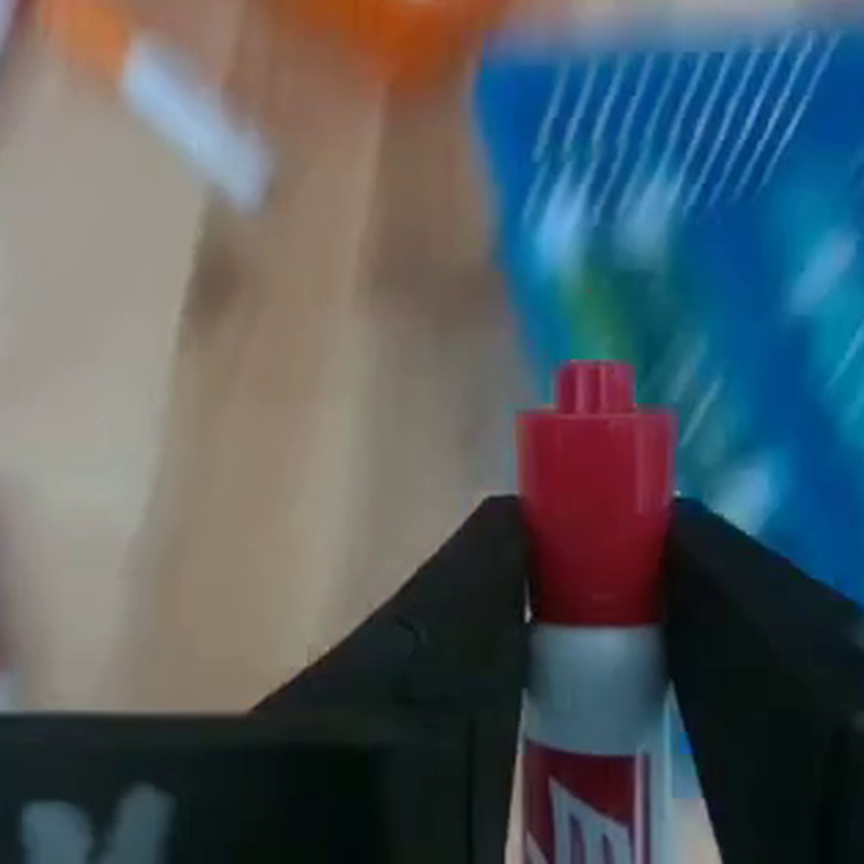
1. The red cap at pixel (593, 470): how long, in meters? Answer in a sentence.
Measured end to end, the red cap at pixel (593, 470) is approximately 0.028 meters.
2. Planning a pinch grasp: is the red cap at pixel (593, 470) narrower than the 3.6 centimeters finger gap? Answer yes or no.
Yes
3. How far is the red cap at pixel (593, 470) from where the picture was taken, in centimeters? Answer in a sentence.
The distance from the camera to the red cap at pixel (593, 470) is 9.5 centimeters.
